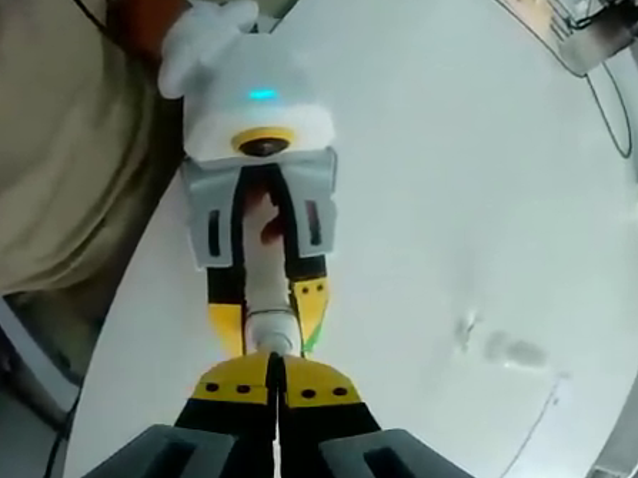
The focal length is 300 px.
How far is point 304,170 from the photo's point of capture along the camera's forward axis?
0.175 meters

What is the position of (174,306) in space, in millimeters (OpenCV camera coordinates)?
(-115, 57, 222)

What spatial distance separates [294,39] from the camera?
0.829 feet

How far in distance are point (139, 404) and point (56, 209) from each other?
0.609 ft

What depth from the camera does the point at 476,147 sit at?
0.293 m

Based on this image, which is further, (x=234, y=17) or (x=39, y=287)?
(x=39, y=287)

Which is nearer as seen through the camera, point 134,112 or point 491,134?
point 134,112

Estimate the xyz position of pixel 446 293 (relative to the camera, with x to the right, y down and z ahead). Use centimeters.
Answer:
(12.4, 5.4, 27.5)

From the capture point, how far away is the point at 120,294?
0.692 feet

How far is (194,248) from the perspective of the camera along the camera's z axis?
16.5 cm

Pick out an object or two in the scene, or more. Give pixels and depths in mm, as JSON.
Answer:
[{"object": "pump bottle", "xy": [266, 273], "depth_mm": 240}]

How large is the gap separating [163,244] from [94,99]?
146 millimetres

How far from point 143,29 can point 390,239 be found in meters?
0.333

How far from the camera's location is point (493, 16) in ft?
1.073

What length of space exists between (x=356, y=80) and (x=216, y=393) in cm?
28.2

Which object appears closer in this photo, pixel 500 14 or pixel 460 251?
pixel 460 251

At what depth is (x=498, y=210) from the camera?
0.971ft

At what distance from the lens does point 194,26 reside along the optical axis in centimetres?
9.7
